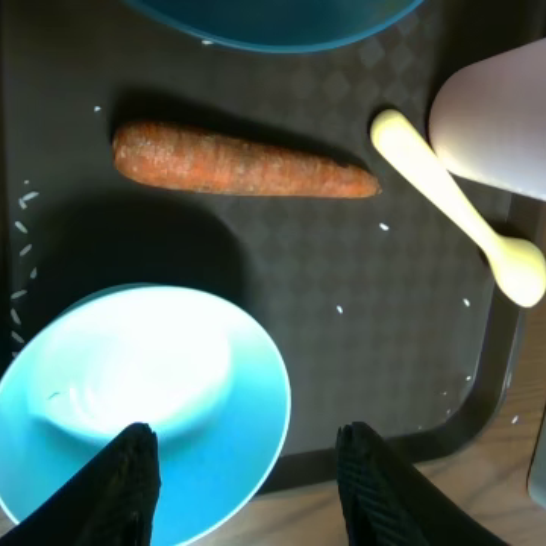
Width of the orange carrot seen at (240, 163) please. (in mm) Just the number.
23
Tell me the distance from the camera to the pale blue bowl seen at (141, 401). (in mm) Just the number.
238
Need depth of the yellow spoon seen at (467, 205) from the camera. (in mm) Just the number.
269
